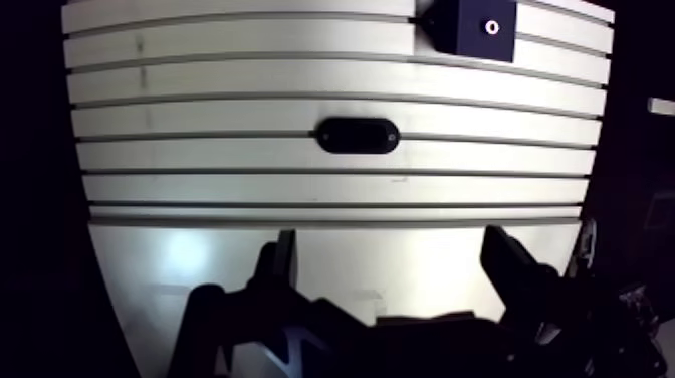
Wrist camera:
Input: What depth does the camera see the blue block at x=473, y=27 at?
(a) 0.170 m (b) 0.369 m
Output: b
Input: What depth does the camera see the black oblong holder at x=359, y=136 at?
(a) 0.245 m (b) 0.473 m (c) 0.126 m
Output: b
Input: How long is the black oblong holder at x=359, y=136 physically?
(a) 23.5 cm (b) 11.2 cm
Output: b
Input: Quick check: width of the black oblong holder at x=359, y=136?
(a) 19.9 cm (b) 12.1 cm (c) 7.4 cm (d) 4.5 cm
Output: d
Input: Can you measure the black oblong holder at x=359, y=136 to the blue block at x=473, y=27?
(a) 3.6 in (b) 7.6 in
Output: b
